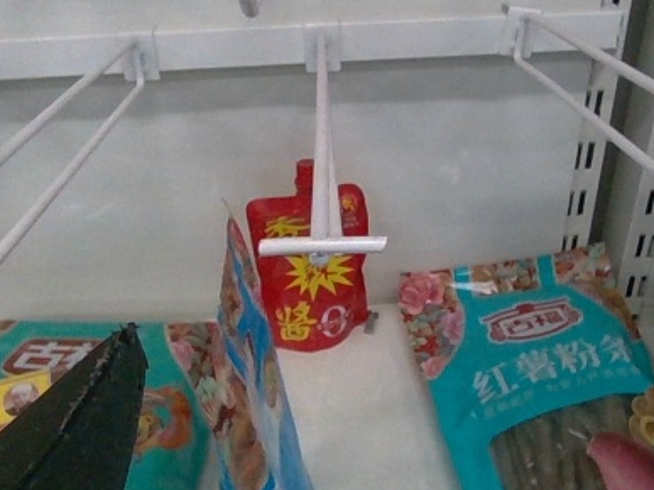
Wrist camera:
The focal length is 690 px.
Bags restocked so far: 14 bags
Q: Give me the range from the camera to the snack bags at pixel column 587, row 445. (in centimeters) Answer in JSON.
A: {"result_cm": 44.6}
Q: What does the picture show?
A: A white store shelf holds teal food bags with Chinese writing and a red spouted pouch, with white display hooks above.
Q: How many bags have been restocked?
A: 14 bags have been restocked so far.
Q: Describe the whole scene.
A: Several colorful food packages sit on a white shelf in front of a plain white back panel. A red pouch with a spout stands at the back, with teal floral-patterned bags lying to either side and a narrow blue package upright near the middle. White metal display hooks stick out from a rail above, and dark and pinkish gripper parts show at the lower edges.
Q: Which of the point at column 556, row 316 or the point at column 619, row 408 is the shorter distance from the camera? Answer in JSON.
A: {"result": "point at column 619, row 408"}
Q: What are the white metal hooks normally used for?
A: They are used for hanging packaged goods on display.
